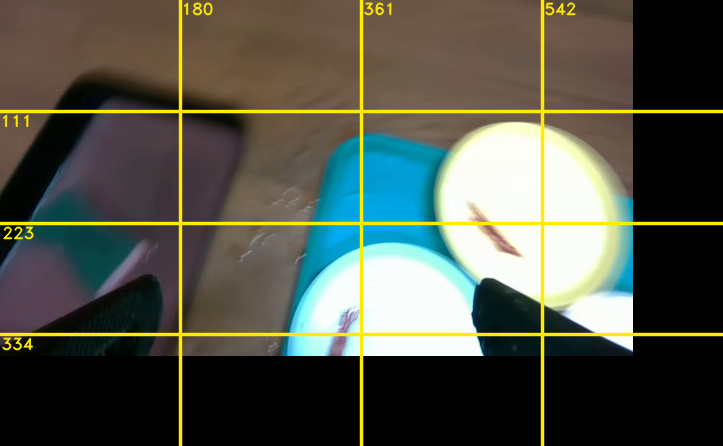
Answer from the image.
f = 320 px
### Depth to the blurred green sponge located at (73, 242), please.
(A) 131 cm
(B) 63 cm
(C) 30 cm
C

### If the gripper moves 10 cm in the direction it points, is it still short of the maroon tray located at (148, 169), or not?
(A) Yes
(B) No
A

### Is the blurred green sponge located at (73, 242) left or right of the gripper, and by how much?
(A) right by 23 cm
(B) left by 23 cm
B

